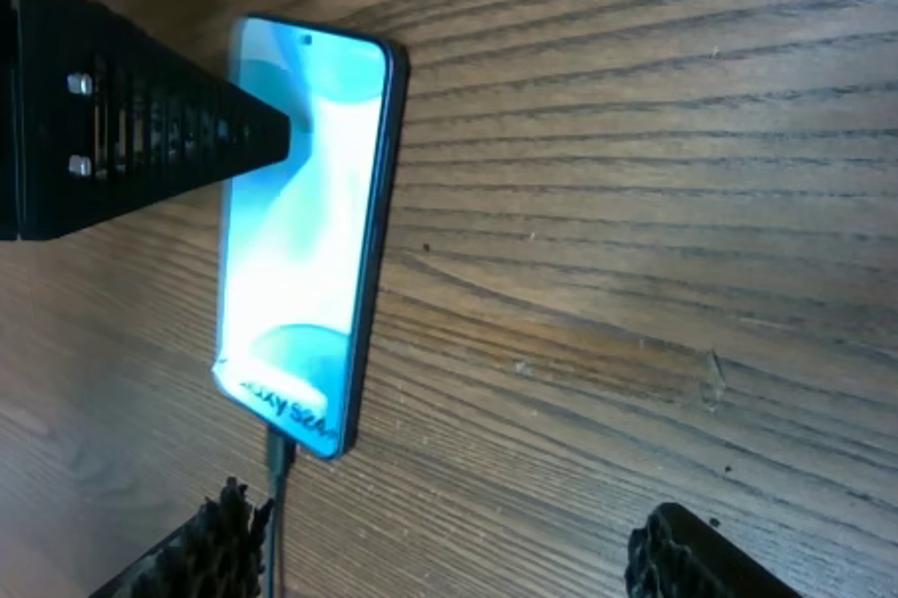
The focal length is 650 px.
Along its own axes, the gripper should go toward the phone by 2.3 inches to the left and 0.1 inches up.
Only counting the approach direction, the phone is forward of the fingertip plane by 6.1 inches.
